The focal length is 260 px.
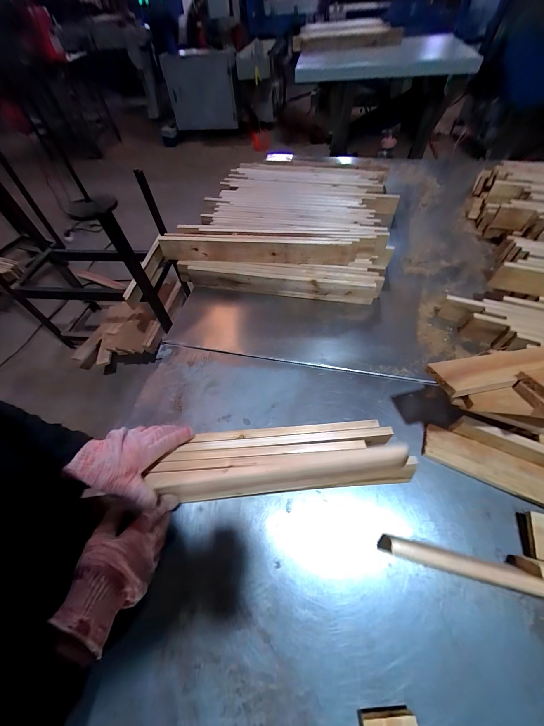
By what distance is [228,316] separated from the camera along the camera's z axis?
0.73m

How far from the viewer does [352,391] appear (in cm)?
55.0

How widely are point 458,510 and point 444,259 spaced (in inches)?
26.91

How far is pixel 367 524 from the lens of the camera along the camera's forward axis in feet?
1.41

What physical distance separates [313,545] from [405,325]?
52.2 centimetres

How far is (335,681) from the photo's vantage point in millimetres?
335

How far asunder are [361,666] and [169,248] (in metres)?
0.90

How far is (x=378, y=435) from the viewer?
0.44m

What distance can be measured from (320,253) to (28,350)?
1.75 m

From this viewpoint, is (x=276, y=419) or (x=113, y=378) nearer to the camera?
(x=276, y=419)

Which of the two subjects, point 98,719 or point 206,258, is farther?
point 206,258

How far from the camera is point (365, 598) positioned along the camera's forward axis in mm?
379

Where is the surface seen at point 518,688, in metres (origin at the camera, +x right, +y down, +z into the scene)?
(0.301, 0.397, 0.323)

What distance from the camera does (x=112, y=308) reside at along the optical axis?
179.4 cm

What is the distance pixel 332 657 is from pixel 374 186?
1.22 metres

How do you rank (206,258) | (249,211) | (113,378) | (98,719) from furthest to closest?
(113,378), (249,211), (206,258), (98,719)

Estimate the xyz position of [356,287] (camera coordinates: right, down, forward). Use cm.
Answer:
(21.3, -19.1, 66.9)

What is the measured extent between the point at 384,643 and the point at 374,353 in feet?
1.56

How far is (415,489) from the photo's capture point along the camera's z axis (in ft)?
1.47

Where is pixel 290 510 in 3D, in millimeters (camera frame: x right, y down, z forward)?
(31, 246, 441)

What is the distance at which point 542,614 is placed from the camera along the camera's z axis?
0.35 meters

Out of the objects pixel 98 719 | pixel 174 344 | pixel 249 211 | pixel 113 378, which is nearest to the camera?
pixel 98 719

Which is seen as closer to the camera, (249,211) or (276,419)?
(276,419)
